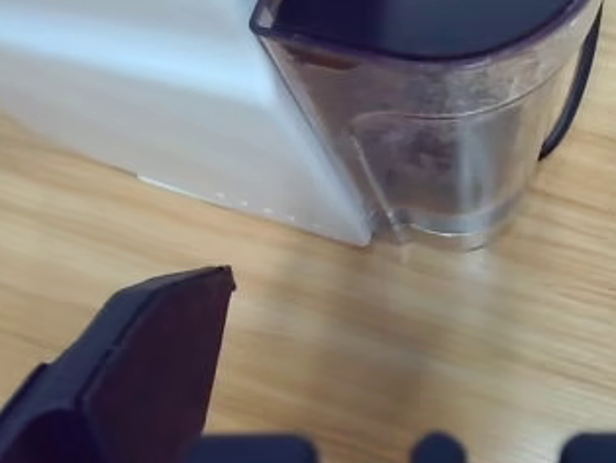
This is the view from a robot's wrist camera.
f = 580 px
Point (526, 2): less than 23 centimetres from camera?
(A) No
(B) Yes
(B) Yes
Which has the larger depth value, point (32, 169) or point (289, 167)?
(A) point (289, 167)
(B) point (32, 169)
(B) point (32, 169)
Need to know if point (4, 197) is further from the camera than point (244, 416).
(A) Yes
(B) No
(A) Yes
Tell me how far into the scene point (401, 222) sits, measured from the camera.
(A) 12 centimetres
(B) 5 centimetres
(C) 26 centimetres
(C) 26 centimetres
Looking at this photo, what's the depth of point (154, 267)?
(A) 69 centimetres
(B) 32 centimetres
(B) 32 centimetres
Q: distance between point (401, 222) and point (154, 267)?
(A) 19 centimetres
(B) 6 centimetres
(C) 13 centimetres
(D) 9 centimetres
(C) 13 centimetres
